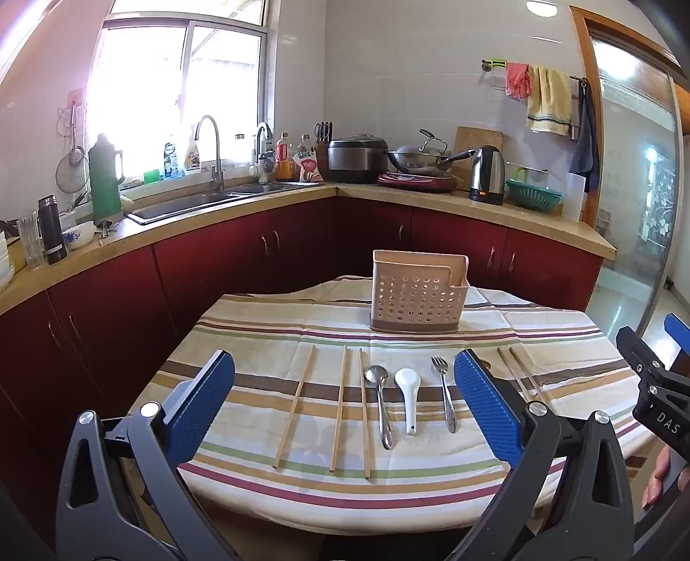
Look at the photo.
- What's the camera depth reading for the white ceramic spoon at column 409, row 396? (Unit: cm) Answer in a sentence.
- The range from the camera to the white ceramic spoon at column 409, row 396 is 35.3 centimeters.
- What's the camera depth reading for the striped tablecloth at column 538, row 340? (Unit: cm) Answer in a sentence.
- The range from the camera to the striped tablecloth at column 538, row 340 is 46.2 centimeters.
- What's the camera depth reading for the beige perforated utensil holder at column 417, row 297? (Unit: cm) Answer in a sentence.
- The range from the camera to the beige perforated utensil holder at column 417, row 297 is 47.7 centimeters.
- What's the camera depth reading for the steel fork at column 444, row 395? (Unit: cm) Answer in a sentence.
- The range from the camera to the steel fork at column 444, row 395 is 36.0 centimeters.
